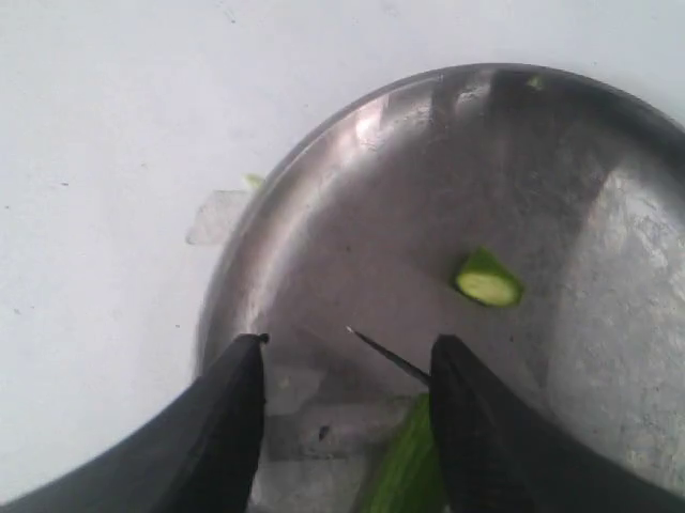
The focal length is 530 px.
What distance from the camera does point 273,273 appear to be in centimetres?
19.0

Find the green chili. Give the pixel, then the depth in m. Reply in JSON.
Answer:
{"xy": [412, 470], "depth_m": 0.167}

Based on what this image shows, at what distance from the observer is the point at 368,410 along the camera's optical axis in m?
0.189

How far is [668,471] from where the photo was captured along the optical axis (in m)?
0.205

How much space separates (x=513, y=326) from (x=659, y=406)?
6.7 centimetres

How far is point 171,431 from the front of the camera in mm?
78

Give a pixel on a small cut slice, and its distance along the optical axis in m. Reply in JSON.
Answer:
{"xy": [487, 281], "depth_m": 0.190}

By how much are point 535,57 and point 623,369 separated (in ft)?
0.471

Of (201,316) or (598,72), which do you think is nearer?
(201,316)

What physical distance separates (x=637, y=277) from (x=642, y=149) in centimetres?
5.5

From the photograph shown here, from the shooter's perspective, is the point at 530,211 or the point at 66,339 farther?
the point at 530,211

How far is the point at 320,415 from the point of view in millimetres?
186

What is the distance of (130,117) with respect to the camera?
7.52 inches

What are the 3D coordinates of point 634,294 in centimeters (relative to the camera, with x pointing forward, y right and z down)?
(21.8, 12.0, 2.5)

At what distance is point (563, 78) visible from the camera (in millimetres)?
222

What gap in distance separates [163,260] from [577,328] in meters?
0.160

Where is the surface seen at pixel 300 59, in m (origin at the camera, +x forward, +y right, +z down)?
(0.211, -0.016, -0.069)

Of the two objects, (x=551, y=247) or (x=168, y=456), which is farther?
(x=551, y=247)

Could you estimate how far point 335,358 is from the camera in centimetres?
19.2
